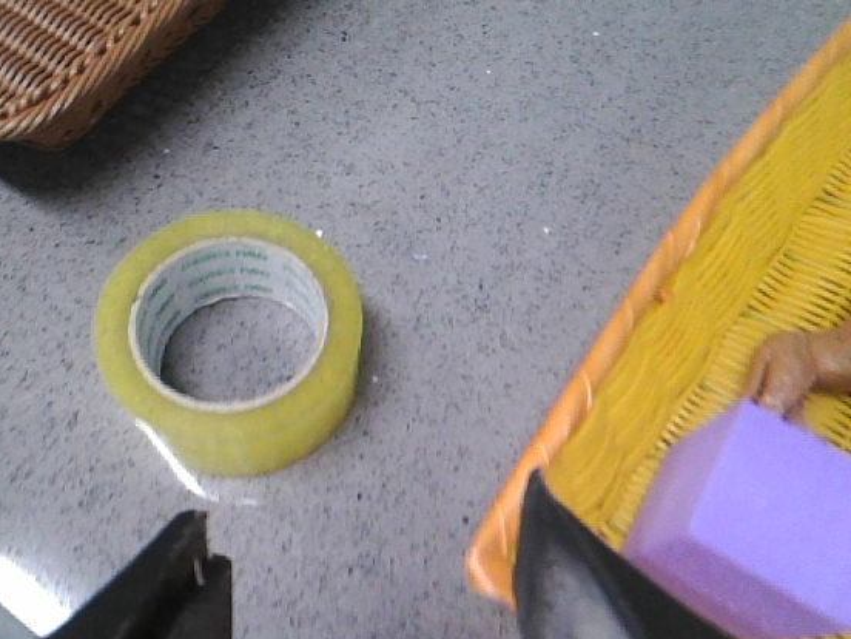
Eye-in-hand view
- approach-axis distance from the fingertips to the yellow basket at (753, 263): 259 millimeters
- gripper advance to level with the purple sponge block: 123 millimeters
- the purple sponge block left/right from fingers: right: 127 millimeters
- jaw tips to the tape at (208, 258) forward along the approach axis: 234 millimeters
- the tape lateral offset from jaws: left: 69 millimeters
